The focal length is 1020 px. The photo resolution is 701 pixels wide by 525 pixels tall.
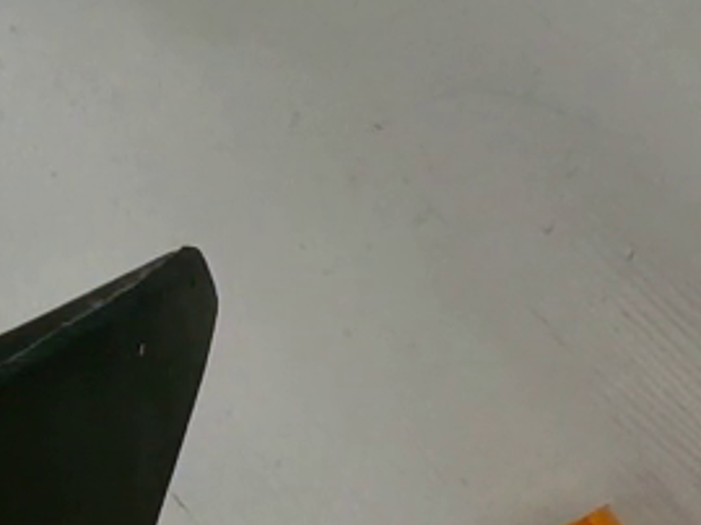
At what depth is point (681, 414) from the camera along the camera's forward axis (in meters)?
0.328

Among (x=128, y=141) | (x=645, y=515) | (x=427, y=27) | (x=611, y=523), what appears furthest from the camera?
(x=128, y=141)

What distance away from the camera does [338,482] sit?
0.360 metres

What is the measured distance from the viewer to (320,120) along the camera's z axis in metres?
0.395

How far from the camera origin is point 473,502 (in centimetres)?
34.4

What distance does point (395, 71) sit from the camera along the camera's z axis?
391 mm

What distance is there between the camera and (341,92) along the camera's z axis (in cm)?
39.6

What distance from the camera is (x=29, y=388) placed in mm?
108

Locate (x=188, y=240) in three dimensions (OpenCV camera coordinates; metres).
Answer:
(-0.059, -0.009, 0.401)

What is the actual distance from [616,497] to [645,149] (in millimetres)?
121

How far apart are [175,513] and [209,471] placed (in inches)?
0.69

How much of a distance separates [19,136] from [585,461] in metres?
0.260

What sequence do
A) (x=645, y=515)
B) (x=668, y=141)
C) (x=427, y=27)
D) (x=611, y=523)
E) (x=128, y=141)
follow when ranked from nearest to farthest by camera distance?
(x=611, y=523) → (x=645, y=515) → (x=668, y=141) → (x=427, y=27) → (x=128, y=141)

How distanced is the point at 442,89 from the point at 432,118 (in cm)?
1.2

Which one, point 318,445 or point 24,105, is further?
point 24,105

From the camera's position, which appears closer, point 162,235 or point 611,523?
point 611,523

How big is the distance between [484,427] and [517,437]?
1.2 cm

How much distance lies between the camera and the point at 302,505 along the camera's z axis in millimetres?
362

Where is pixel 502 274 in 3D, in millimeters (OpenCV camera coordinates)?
(54, 4, 359)

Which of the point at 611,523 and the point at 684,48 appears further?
the point at 684,48

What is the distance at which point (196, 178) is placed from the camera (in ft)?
1.332

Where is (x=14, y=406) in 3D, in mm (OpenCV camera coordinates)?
(-31, 13, 105)

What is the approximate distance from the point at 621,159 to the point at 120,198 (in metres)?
0.194
